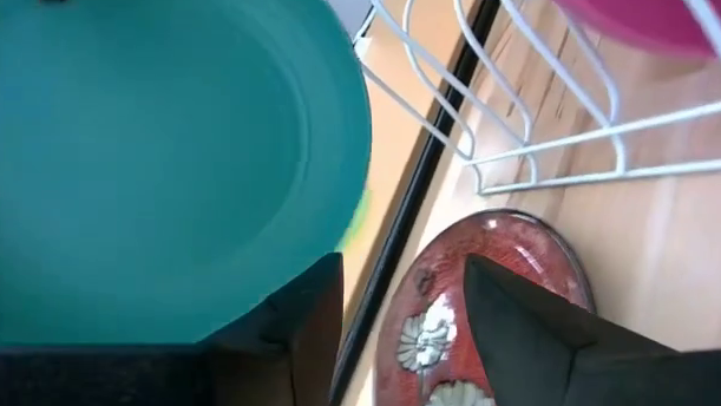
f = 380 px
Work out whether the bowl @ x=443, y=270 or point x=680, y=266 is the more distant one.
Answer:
the bowl @ x=443, y=270
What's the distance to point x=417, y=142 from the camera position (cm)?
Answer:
about 58.7 cm
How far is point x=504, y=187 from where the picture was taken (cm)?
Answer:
about 35.4 cm
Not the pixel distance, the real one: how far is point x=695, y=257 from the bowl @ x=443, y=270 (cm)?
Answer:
about 19.0 cm
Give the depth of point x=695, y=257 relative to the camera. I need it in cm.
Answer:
about 20.4 cm
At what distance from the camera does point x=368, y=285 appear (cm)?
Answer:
about 48.1 cm
